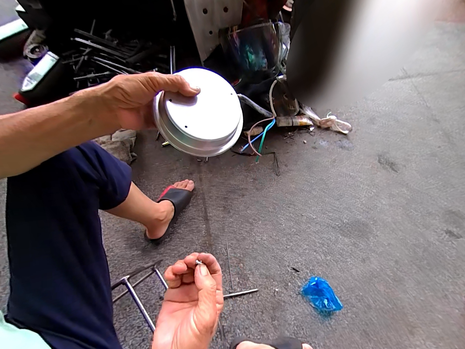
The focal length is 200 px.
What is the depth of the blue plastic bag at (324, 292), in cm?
61.5
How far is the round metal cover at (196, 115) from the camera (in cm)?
28.6
